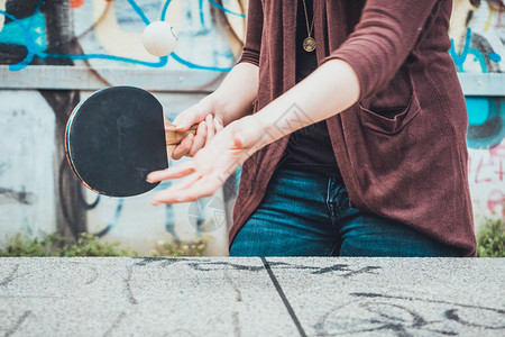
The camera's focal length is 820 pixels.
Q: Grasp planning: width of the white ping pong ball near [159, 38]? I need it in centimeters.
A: 4.0
